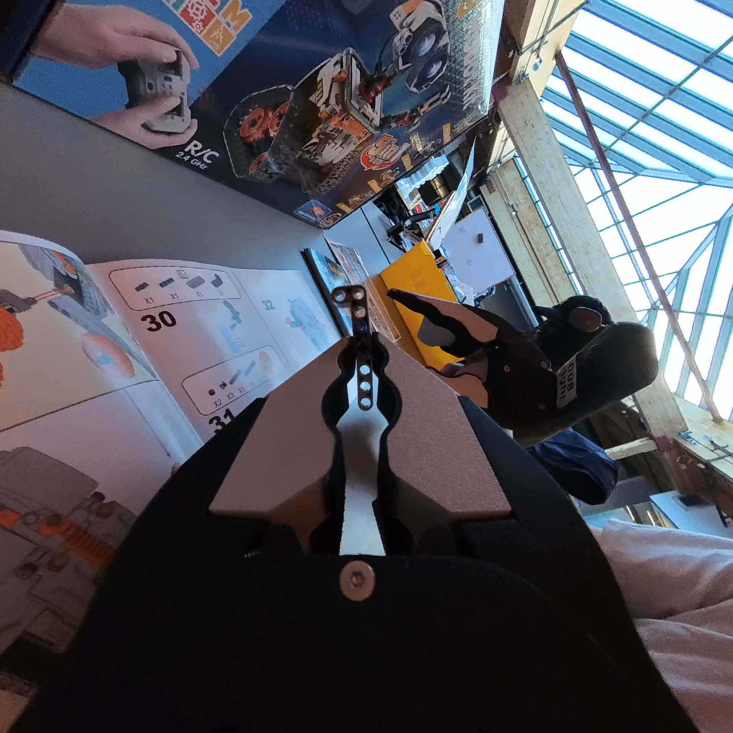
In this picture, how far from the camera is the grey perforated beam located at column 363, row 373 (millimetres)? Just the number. 140
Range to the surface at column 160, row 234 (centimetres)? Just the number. 15.9
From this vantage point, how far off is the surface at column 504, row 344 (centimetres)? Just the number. 27.1
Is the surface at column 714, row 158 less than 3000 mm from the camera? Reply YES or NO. NO
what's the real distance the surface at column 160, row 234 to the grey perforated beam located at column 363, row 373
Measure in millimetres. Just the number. 128
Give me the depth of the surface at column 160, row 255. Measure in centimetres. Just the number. 15.2
